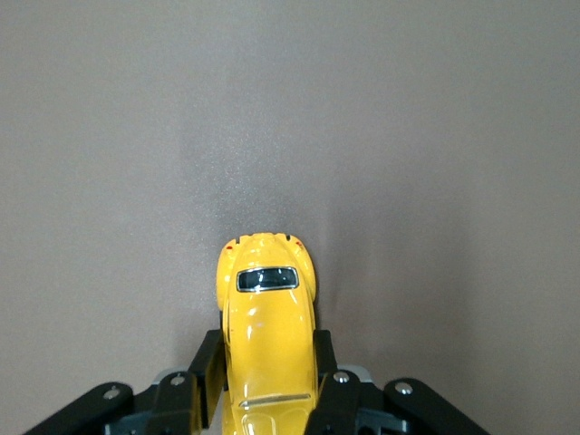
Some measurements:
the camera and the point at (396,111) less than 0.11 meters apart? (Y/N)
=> N
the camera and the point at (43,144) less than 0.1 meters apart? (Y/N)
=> N
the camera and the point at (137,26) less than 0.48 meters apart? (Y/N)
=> Y
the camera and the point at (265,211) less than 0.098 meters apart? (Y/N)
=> N
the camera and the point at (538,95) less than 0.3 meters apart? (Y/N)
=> Y
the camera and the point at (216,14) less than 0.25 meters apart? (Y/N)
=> Y
